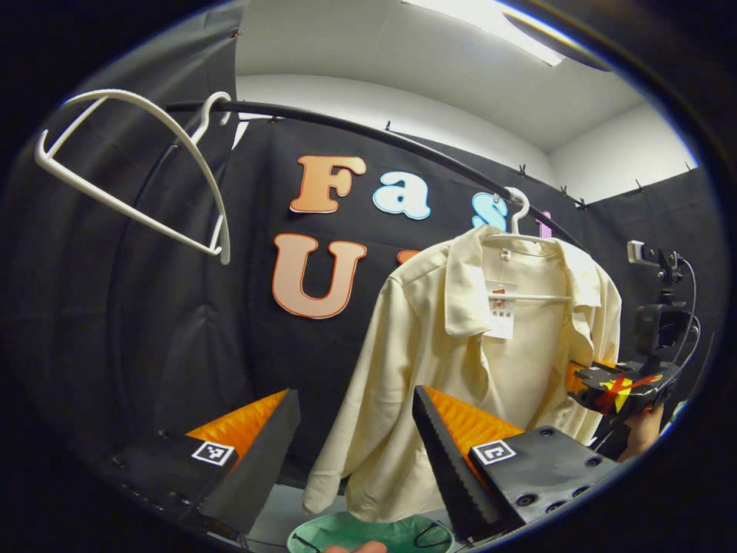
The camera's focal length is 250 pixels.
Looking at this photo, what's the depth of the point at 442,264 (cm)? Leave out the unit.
33.8
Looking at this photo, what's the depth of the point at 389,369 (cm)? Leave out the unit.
32.2
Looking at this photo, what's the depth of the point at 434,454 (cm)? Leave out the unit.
7.8
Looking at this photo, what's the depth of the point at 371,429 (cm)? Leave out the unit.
30.4
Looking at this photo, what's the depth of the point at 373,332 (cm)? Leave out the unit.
34.9
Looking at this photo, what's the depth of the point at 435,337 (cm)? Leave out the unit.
31.0
